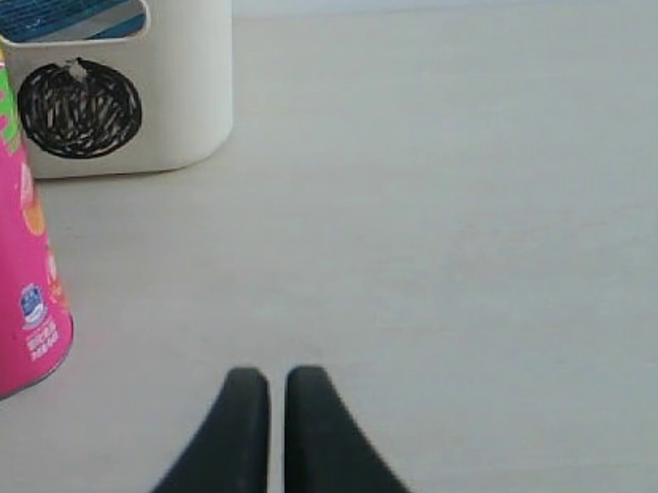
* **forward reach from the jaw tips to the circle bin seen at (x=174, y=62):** 327 millimeters
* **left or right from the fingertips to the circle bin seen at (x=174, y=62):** Left
